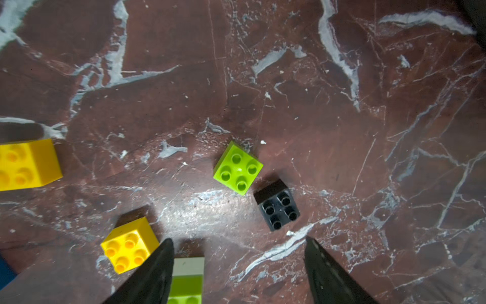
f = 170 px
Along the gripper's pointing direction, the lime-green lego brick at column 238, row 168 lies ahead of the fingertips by 61 millimeters.
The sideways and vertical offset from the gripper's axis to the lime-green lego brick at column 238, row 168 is 2 millimeters to the left and 10 millimeters up.
